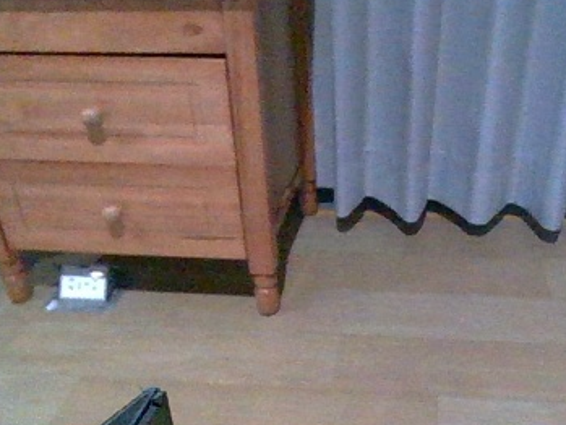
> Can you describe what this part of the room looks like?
A wooden piece of furniture with drawers stands on a light wood-look floor, next to a pale bluish-grey curtain with a dark bottom edge. A small dark object with a bright white face sits on the floor by the furniture. The dark tip of something pokes in at the bottom of the view.
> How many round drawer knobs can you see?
Two knobs.
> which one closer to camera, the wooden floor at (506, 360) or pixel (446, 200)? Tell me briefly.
Looks like the wooden floor at (506, 360).
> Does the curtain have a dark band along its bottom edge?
Yes, its hem is dark.
